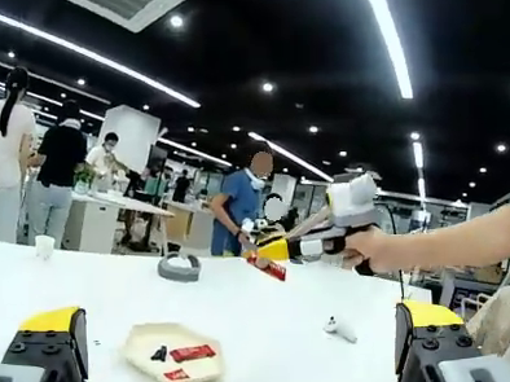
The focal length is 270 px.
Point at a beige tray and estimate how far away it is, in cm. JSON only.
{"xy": [146, 342], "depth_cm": 47.7}
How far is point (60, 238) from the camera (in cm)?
200.3
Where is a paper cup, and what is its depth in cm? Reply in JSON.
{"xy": [44, 245], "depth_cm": 69.3}
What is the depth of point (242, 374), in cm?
45.3
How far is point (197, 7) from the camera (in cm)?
230.7
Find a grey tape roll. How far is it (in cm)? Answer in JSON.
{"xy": [179, 267], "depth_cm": 100.6}
